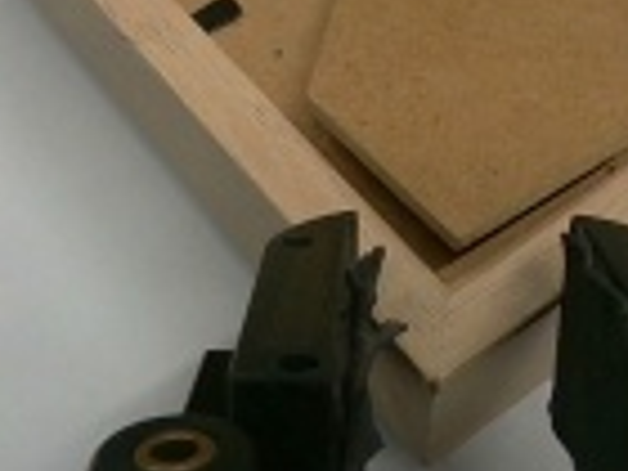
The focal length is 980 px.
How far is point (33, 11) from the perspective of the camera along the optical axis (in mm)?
180

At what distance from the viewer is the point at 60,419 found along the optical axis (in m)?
0.13

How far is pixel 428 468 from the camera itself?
0.13 m

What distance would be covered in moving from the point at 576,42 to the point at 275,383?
0.06 m

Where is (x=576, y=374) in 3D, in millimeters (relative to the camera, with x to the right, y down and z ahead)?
(24, 13, 87)

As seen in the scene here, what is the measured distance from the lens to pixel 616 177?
101 millimetres

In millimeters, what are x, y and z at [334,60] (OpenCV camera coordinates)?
(2, -20, 110)

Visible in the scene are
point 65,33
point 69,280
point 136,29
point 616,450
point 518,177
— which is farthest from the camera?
point 65,33

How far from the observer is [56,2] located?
16.1 cm

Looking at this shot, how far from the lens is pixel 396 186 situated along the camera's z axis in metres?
0.10

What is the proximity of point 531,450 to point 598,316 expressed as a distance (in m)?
0.05

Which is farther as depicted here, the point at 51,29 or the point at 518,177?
the point at 51,29

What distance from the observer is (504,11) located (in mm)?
116

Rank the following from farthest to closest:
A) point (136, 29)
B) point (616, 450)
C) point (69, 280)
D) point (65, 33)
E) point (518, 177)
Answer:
point (65, 33)
point (69, 280)
point (136, 29)
point (518, 177)
point (616, 450)

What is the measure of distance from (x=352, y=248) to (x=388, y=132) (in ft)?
0.06

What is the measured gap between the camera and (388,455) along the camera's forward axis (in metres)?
0.13

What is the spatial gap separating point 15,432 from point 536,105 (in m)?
0.08

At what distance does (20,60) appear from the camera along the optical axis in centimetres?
17.3

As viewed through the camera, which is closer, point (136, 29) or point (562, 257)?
point (562, 257)

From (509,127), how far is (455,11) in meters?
0.02

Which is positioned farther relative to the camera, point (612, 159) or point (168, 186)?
point (168, 186)

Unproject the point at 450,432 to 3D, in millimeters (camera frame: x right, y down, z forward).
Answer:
(16, 23, 111)
